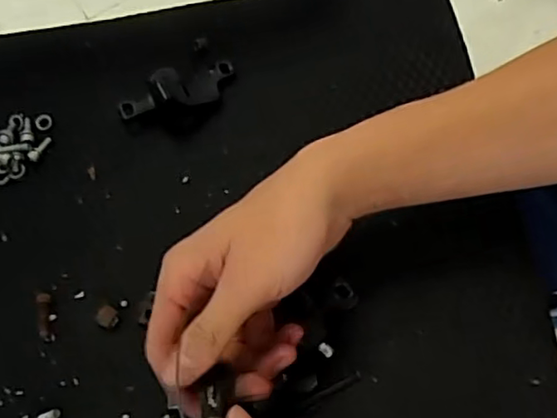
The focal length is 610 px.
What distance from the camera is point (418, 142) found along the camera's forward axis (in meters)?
0.306

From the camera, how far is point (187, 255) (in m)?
0.296

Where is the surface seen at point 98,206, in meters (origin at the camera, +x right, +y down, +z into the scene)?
(-0.121, -0.002, 0.409)

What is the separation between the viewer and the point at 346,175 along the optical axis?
0.980 ft

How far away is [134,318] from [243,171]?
120 millimetres

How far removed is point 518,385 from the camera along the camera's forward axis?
1.152 feet

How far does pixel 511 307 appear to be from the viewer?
361 millimetres

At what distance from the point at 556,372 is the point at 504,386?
0.031m

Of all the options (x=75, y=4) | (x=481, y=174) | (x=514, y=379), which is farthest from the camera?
(x=75, y=4)

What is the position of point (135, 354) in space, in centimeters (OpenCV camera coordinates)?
(-8.7, 8.8, 37.1)

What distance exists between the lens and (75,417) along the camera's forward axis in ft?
1.181

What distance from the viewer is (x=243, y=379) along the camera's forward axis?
0.303 meters

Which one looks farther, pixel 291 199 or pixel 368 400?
pixel 368 400

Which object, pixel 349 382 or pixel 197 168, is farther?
pixel 197 168

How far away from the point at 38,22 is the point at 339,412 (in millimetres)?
983

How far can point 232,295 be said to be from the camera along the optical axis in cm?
27.7

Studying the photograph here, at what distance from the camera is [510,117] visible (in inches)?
12.01

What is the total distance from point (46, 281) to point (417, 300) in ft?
0.762

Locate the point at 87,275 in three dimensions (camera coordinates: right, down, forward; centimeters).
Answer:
(-12.4, 4.3, 39.3)

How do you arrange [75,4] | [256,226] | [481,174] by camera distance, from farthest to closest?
[75,4] > [481,174] > [256,226]

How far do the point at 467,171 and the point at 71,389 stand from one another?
26.0 centimetres

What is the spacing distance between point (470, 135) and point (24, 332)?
0.287m

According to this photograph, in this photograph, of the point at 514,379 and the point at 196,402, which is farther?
the point at 514,379
